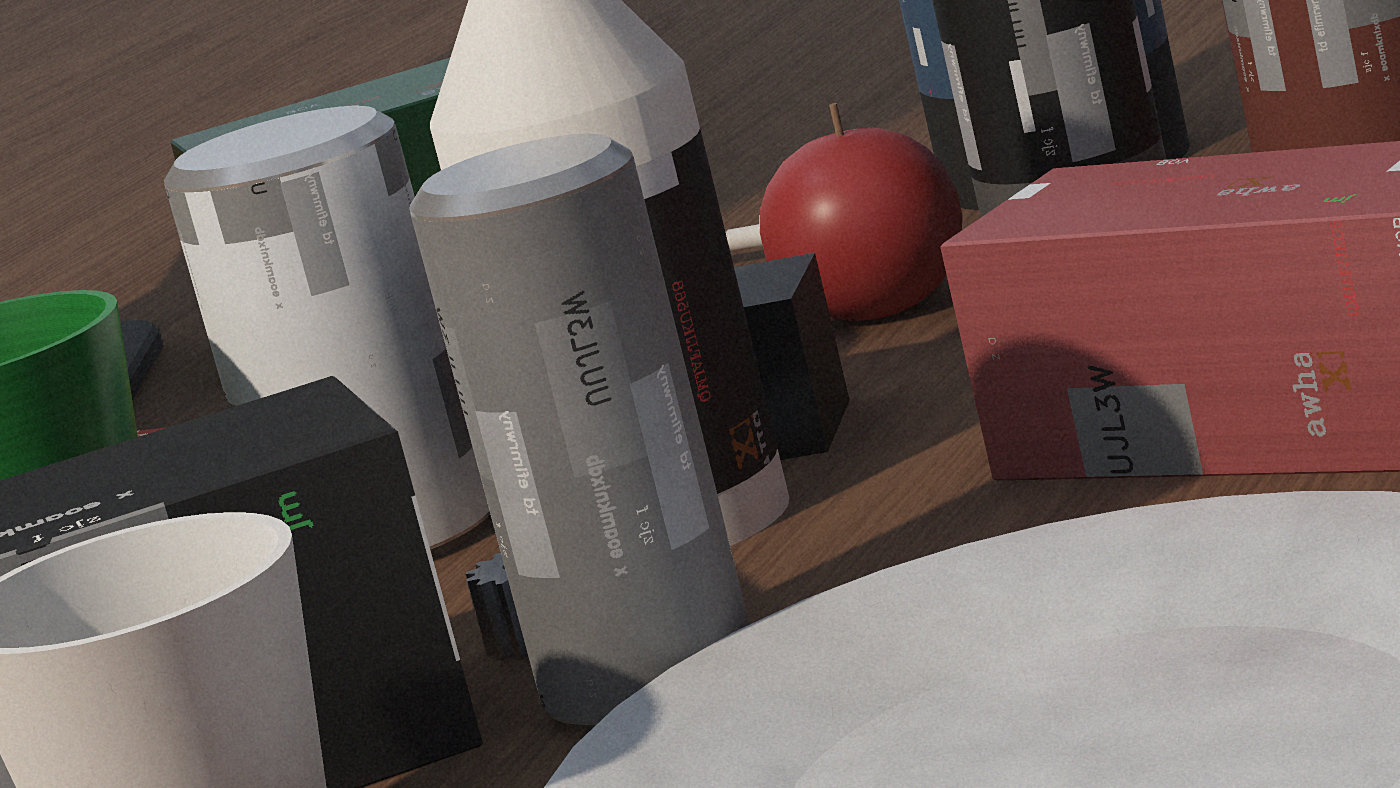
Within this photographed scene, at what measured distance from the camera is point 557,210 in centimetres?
80.7

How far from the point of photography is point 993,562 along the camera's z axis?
85.6cm

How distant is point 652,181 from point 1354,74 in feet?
0.852

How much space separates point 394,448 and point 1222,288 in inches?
8.43

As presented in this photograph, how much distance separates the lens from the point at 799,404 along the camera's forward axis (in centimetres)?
101.3

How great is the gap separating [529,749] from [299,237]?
7.47 inches

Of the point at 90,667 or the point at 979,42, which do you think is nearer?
the point at 90,667

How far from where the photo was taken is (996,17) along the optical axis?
1076mm

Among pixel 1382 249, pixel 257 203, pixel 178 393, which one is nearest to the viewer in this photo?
pixel 1382 249

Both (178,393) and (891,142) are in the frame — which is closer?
(891,142)

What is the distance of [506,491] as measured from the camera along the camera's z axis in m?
0.833

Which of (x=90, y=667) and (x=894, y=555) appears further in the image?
(x=894, y=555)

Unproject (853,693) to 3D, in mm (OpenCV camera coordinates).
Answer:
(35, 68, 816)

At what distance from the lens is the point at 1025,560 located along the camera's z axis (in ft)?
2.800

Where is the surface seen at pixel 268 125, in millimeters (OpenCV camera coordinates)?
(-122, -76, 1020)

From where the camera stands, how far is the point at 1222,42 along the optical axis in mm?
1399

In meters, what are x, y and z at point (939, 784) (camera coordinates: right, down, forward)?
(0.051, 0.083, 0.763)

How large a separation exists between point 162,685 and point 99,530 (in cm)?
9.5

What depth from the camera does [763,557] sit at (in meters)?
0.943

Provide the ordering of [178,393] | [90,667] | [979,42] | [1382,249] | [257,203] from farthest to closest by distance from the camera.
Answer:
[178,393] → [979,42] → [257,203] → [1382,249] → [90,667]

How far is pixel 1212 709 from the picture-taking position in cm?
76.6

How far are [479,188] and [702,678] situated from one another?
0.123 m

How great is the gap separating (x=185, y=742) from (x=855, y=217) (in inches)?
16.36
